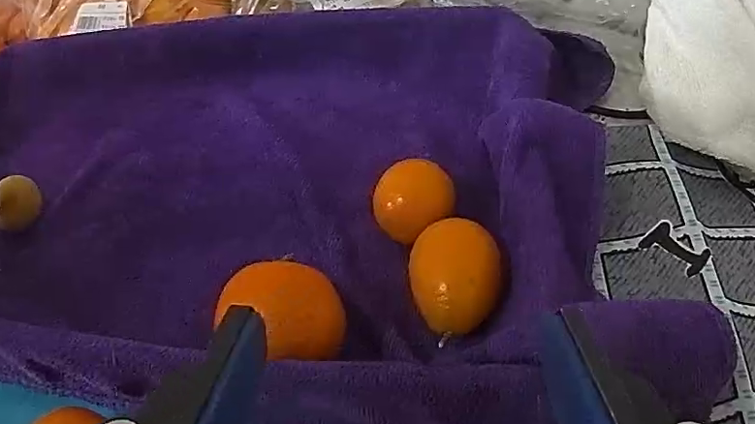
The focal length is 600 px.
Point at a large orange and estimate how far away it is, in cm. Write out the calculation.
Pixel: (454, 262)
Edges: (456, 218), (456, 333)
Size in pixels = 333 - 218 = 115 px
Actual size ~ 3.9 cm
Distance from the camera = focal length * actual size / size in pixels = 600 * 3.9 / 115 = 20.3 cm
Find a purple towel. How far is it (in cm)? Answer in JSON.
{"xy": [185, 153], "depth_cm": 28.3}
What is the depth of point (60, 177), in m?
0.277
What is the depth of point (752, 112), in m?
0.213
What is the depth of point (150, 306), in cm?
21.7
